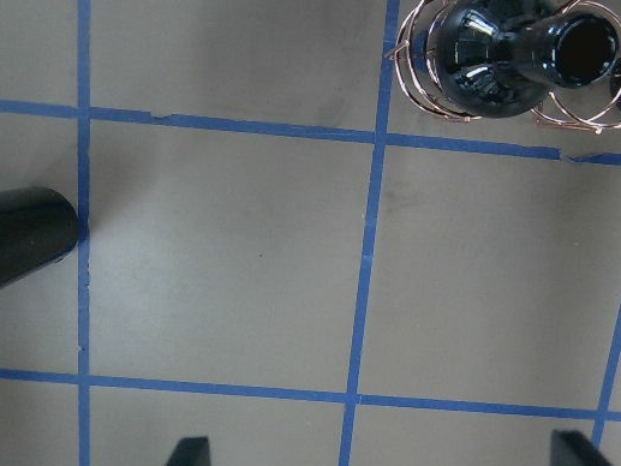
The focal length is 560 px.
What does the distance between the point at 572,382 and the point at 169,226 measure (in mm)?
391

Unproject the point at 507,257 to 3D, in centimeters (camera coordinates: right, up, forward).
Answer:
(17.3, -2.2, 48.2)

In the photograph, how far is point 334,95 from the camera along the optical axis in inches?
18.03

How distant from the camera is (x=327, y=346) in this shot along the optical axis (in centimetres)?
50.3

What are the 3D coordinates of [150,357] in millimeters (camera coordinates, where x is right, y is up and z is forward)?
(-144, -112, 509)

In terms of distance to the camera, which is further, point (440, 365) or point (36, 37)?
point (440, 365)

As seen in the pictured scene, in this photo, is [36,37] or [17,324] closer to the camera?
[36,37]

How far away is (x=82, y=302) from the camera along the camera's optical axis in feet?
1.638

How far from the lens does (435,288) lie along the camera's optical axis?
0.489 meters

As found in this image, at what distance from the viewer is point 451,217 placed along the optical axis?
1.563 feet

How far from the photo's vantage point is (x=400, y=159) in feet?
1.533

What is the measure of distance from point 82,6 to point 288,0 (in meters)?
0.162

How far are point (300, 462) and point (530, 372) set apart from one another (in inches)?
9.07

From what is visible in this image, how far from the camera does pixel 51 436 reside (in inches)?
20.74

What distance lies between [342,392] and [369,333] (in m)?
0.062

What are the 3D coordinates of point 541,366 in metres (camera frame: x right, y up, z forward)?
(0.212, -0.123, 0.503)

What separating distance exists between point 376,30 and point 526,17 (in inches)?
7.79

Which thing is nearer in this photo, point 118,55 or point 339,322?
point 118,55

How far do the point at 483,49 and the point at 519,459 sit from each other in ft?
1.342

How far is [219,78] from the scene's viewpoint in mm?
457

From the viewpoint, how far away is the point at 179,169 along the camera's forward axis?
47.3cm
